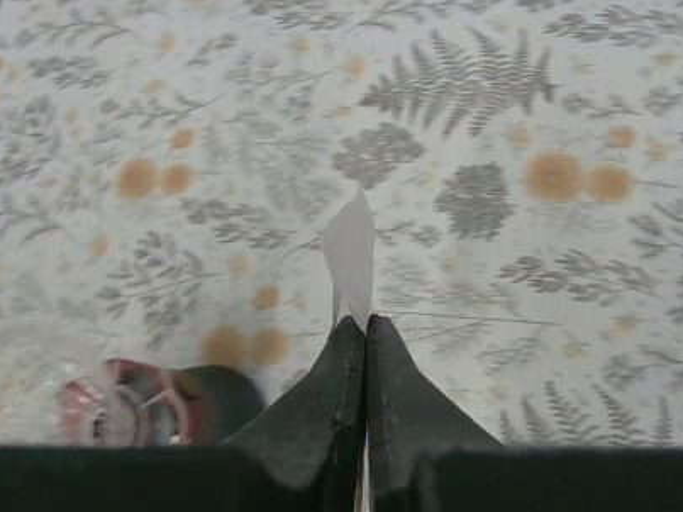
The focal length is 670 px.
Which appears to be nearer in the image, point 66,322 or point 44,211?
point 66,322

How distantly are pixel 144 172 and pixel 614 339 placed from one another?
16.34 inches

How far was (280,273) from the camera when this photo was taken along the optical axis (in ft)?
1.749

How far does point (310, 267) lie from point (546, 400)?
20.3cm

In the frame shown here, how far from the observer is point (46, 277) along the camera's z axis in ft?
1.975

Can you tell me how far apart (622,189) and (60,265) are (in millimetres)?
475

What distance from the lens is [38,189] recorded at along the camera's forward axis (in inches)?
24.86

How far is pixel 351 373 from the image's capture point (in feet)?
0.353

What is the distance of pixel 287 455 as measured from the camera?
0.246 ft

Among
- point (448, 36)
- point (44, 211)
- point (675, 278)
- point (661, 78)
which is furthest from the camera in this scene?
point (44, 211)

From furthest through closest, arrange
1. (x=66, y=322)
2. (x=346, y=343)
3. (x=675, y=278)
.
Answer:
1. (x=66, y=322)
2. (x=675, y=278)
3. (x=346, y=343)

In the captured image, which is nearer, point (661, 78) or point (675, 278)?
point (675, 278)

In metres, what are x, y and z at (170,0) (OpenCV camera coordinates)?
(-0.165, -0.247, 0.645)

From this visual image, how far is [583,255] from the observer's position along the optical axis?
46.5 centimetres

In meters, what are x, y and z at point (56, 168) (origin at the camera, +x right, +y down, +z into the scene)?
(-0.267, -0.082, 0.632)

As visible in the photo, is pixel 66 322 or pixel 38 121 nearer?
pixel 66 322

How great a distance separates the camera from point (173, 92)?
61.4 cm

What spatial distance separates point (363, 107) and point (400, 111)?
3.2 centimetres

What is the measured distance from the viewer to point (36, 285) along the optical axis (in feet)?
1.976

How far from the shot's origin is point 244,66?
1.960 feet

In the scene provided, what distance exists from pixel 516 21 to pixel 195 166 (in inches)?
11.66

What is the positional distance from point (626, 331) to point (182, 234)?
0.359m

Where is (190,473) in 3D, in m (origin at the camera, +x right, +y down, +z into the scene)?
(-0.007, 0.011, 0.033)
